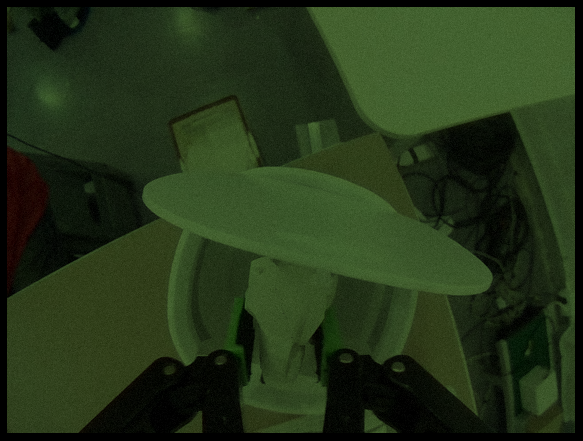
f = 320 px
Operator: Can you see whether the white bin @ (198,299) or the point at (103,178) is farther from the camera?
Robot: The point at (103,178), it's more distant.
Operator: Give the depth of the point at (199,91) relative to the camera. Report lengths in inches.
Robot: It's roughly 47.9 in from the lens.
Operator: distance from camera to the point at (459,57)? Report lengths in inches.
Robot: I'd say 12.4 in.
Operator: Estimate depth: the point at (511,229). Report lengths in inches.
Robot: The depth is 45.5 in.
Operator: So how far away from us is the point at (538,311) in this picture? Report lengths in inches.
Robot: Maybe 41.5 in.
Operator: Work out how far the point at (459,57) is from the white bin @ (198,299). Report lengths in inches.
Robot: Roughly 15.1 in in a straight line.
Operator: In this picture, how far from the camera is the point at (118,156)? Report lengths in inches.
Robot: It's about 46.8 in away.
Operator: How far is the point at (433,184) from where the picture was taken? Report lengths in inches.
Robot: Roughly 45.8 in.
